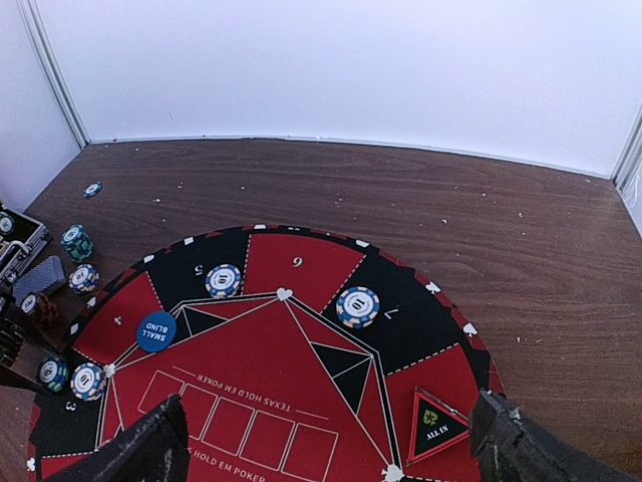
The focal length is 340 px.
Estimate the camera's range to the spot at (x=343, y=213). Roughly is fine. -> The depth is 17 inches.
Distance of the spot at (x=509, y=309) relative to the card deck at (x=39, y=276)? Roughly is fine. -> Estimated: 24 inches.
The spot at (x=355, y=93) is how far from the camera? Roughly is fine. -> Close to 20 inches.
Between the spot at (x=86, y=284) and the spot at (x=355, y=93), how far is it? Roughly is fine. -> It comes to 19 inches.
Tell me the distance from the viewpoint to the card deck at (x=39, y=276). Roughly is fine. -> Its depth is about 14 inches.
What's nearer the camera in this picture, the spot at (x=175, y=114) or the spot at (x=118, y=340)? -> Closer: the spot at (x=118, y=340)
